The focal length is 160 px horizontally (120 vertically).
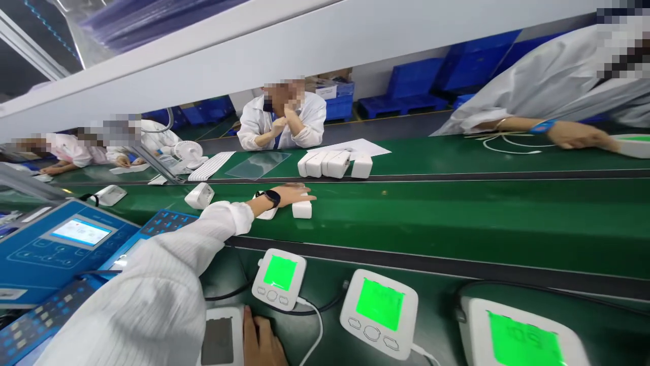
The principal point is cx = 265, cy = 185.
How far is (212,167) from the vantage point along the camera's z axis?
36.05 inches

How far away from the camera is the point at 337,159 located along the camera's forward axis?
0.585 meters

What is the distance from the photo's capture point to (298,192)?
0.459 meters

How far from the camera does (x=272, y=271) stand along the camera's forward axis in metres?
0.359

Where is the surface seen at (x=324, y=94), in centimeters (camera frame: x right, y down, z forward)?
(93.9, -193.7, 260.8)

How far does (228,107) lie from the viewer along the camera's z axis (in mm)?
5926

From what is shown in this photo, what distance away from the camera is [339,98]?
2.626 meters

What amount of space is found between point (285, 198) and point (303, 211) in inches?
2.93

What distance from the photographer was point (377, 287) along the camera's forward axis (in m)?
0.293

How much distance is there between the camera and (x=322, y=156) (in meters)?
0.621

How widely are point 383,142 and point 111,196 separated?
4.924 ft

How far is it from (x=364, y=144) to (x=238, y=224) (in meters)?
0.804

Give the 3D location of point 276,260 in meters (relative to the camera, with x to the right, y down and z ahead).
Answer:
(0.026, 0.226, 0.370)

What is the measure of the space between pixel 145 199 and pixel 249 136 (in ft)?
2.782

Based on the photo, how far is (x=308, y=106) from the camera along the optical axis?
2.727ft

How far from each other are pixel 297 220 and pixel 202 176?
57.4 centimetres

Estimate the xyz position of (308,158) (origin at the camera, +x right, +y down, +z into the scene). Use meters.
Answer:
(0.166, -0.138, 0.631)
